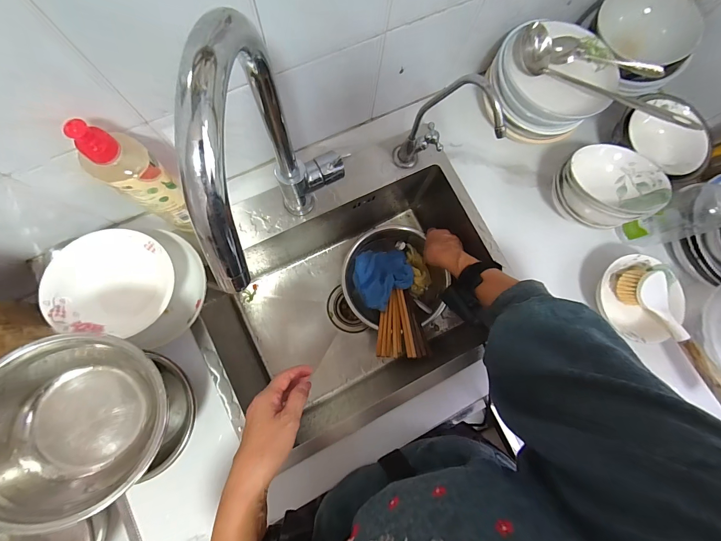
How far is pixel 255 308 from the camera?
0.692 meters

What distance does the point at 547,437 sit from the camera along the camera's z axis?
0.892 feet

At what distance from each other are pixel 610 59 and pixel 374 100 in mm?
380

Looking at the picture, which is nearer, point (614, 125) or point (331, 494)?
point (331, 494)

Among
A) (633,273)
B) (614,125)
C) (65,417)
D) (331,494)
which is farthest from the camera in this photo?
(614,125)

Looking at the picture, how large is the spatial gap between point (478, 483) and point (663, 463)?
130mm

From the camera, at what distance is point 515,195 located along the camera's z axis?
0.575 m

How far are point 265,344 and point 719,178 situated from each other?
2.974 feet

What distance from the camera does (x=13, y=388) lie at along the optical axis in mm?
319

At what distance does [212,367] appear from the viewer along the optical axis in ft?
1.554

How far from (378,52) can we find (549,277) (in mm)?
462

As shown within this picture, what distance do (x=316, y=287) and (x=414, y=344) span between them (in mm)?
251

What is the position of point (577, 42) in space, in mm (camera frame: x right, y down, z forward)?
(343, -360, 503)

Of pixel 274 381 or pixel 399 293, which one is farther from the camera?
pixel 399 293

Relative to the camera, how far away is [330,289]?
28.07 inches

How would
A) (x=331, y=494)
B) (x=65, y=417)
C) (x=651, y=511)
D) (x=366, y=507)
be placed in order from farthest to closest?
(x=331, y=494), (x=65, y=417), (x=366, y=507), (x=651, y=511)

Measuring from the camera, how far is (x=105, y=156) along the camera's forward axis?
0.316 metres

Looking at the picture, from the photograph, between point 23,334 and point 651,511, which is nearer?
point 651,511

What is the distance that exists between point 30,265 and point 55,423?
0.280 metres

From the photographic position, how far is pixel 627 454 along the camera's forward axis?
8.06 inches

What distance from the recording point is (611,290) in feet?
1.790

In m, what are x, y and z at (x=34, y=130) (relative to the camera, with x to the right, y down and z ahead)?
(-0.322, -0.138, 0.314)

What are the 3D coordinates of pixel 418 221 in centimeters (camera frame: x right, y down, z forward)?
(14.0, -11.7, 76.5)
